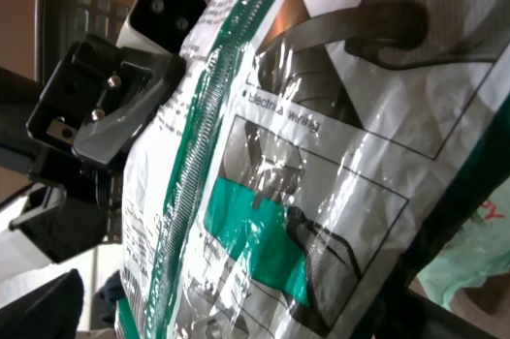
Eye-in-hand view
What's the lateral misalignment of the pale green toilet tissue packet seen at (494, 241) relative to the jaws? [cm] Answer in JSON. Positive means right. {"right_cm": 13.7}
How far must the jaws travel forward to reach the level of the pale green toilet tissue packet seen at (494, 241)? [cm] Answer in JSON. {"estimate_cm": 5.9}
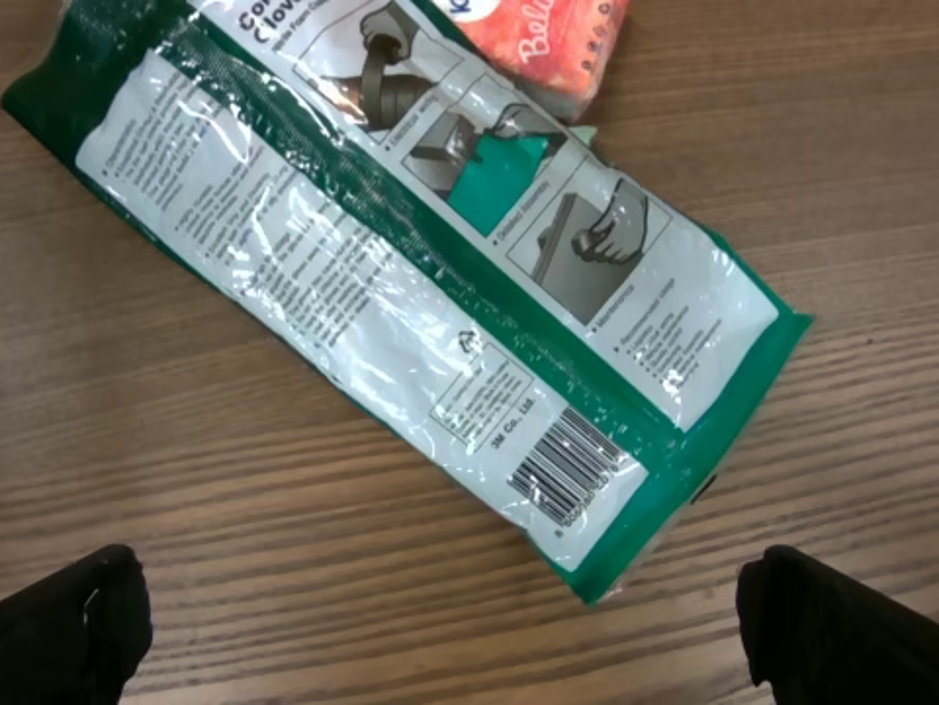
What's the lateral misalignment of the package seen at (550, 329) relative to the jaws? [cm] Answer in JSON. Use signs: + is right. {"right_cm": 3.5}
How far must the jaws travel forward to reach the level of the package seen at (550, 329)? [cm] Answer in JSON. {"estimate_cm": 13.5}
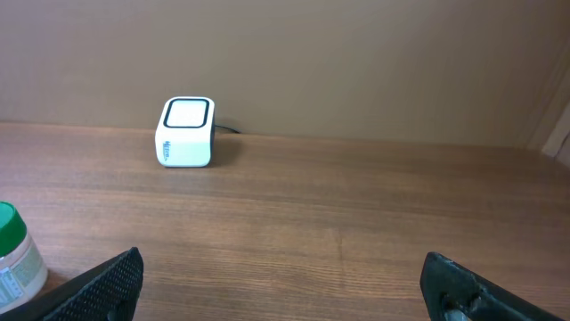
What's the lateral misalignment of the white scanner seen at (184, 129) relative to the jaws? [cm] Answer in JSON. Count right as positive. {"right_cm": -16.5}
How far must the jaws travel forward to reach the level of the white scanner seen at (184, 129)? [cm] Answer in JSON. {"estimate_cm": 38.4}
